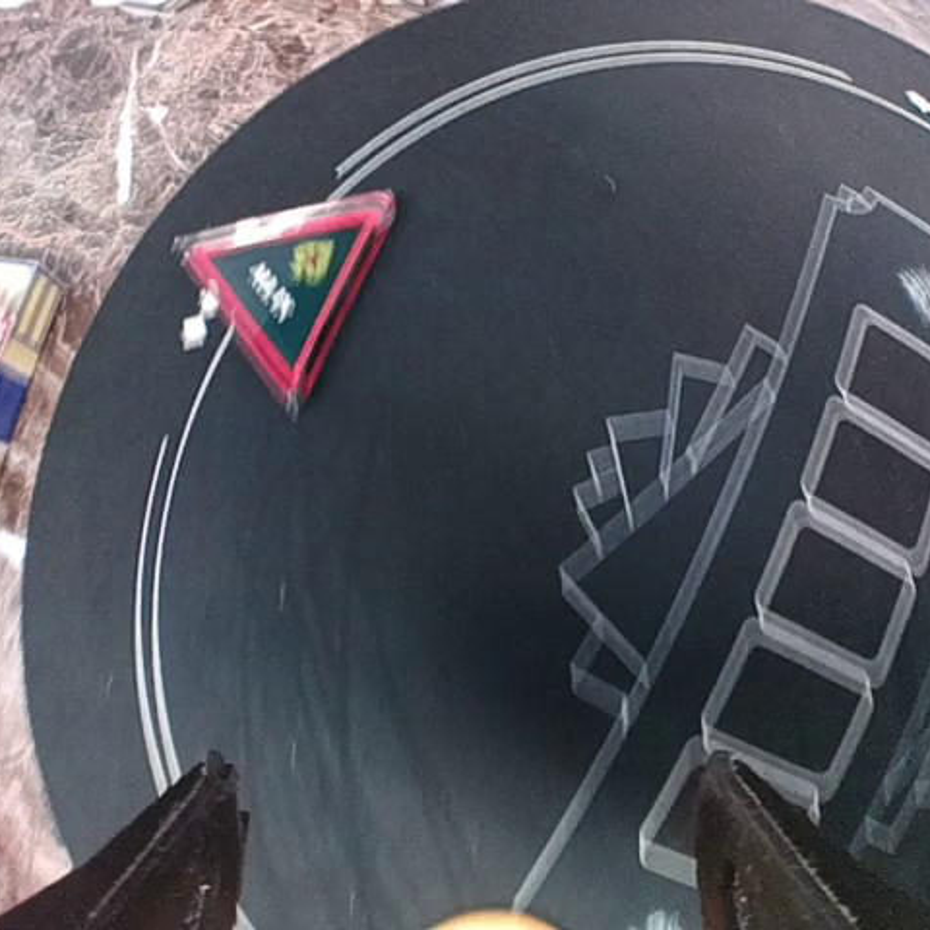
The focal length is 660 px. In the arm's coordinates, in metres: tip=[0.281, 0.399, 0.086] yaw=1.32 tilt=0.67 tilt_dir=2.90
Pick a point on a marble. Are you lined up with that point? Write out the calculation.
Marble: at (33, 130)
Going straight down, the gripper lands at: (473, 728)
Gap right in the image ~ -0.182 m
Gap up in the image ~ 0.215 m
Image right, in the arm's axes = (cos(yaw), sin(yaw)) = (cos(1.32), sin(1.32)) = (0.248, 0.969)
Image up, in the arm's axes = (-sin(yaw), cos(yaw)) = (-0.969, 0.248)
Move = gap right * image right + gap up * image up = -0.182 * (0.248, 0.969) + 0.215 * (-0.969, 0.248) = (-0.253, -0.123) m
Target = tip + move = (0.281, 0.399) + (-0.253, -0.123) = (0.028, 0.276) m
Length of the move = sqrt((-0.253)**2 + (-0.123)**2) = 0.281 m
Lined up (within 0.02 m)? 0.281 >= 0.02, so no
